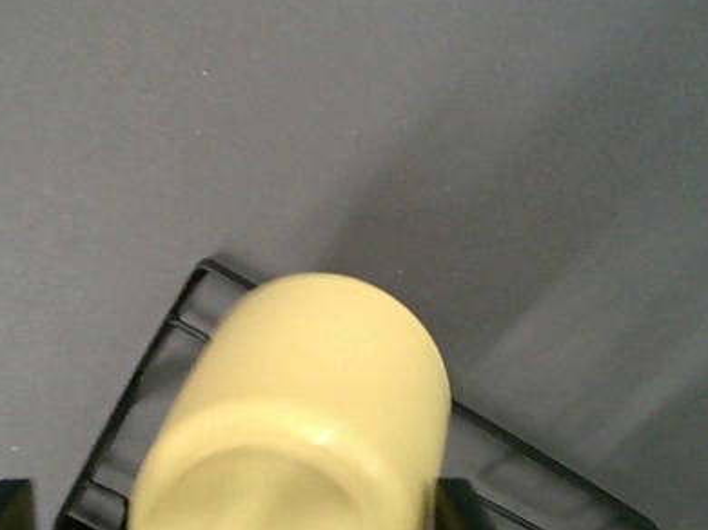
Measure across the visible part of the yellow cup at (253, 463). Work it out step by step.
Actual size: about 5.7 cm
Edges: (156, 441), (430, 505)
Apparent size = sqrt((430 - 156)^2 + (505 - 441)^2) = 281 px
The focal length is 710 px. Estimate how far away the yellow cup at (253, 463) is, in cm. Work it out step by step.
Depth = focal length * actual size / apparent size = 710 * 5.7 / 281 = 14.4 cm
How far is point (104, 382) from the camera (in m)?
0.29
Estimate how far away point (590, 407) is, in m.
0.29
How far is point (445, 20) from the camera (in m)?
0.26
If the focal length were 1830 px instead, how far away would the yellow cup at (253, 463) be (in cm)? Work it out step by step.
Depth = focal length * actual size / apparent size = 1830 * 5.7 / 281 = 37.1 cm
